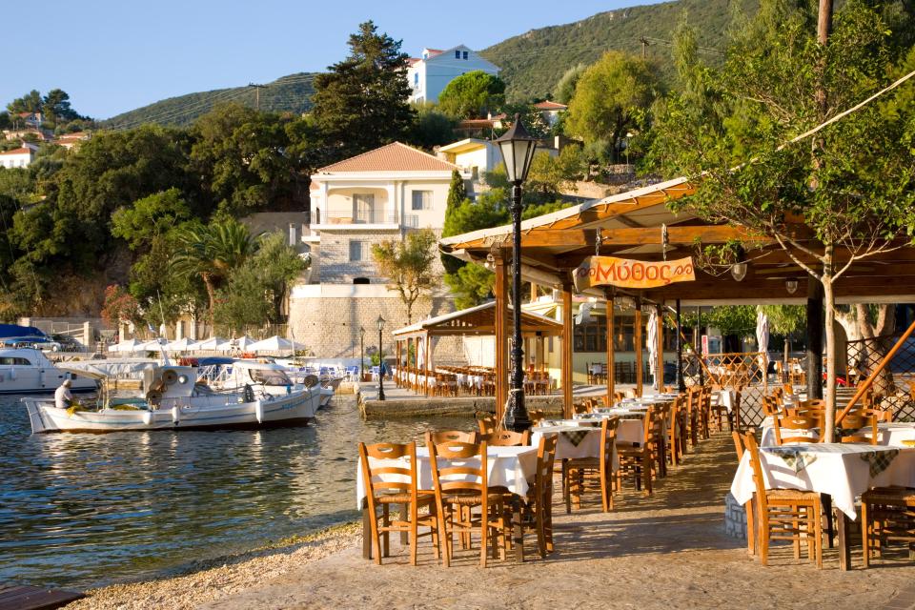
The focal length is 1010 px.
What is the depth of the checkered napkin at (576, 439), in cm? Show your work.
Edge pixels: (560, 434), (589, 432)
True span ≈ 28.4 cm
Span in pixels = √((589 - 560)² + (434 - 432)²) = 29 px
Distance from the camera = focal length × true span / span in pixels = 1010 × 28.4 / 29 = 989.1 cm
